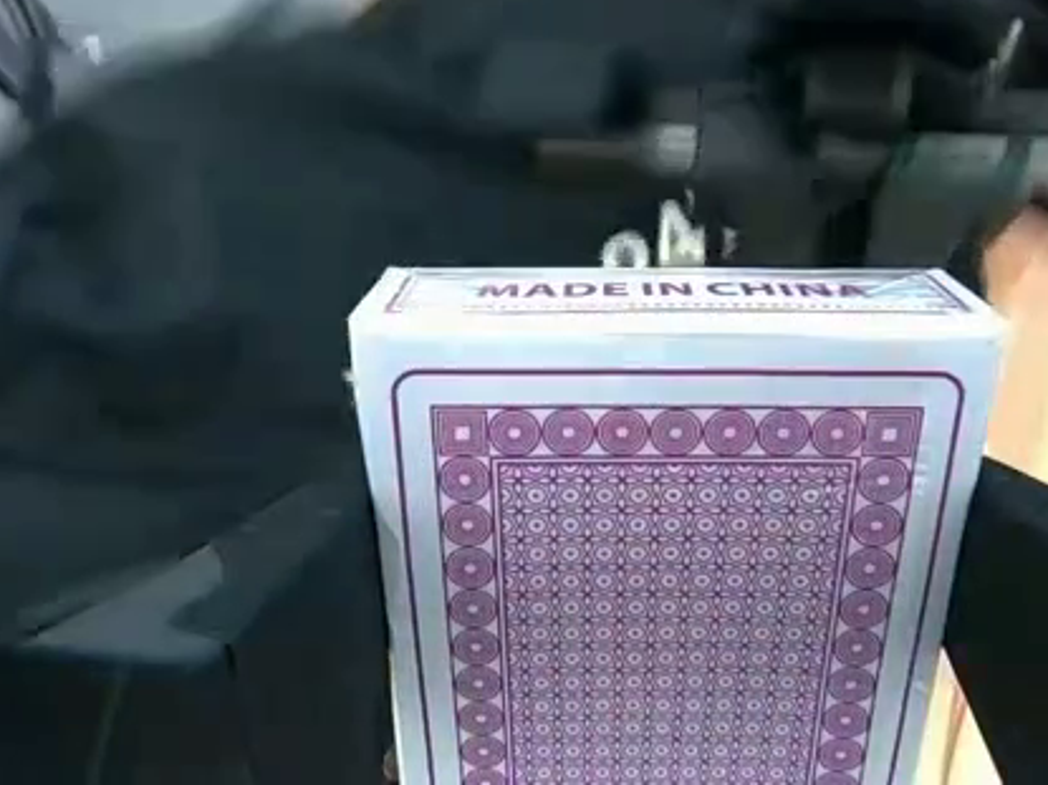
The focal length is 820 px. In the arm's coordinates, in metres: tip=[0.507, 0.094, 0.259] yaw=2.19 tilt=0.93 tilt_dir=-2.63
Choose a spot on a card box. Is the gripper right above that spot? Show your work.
Card box: at (675, 538)
Spot straight below the gripper: (666, 481)
Offset right in the picture ≈ -0.002 m
Offset up in the picture ≈ -0.013 m
Picture right, in the arm's axes = (cos(yaw), sin(yaw)) = (cos(2.19), sin(2.19)) = (-0.580, 0.814)
Picture up, in the arm's axes = (-sin(yaw), cos(yaw)) = (-0.814, -0.580)
Move = offset right × picture right + offset up × picture up = -0.002 × (-0.580, 0.814) + (-0.013) × (-0.814, -0.580) = (0.012, 0.006) m
Goal = tip + move = (0.507, 0.094) + (0.012, 0.006) = (0.519, 0.100) m
Length of the move = √(0.012² + 0.006²) = 0.013 m
Lined up (within 0.02 m)? 0.013 < 0.02, so yes
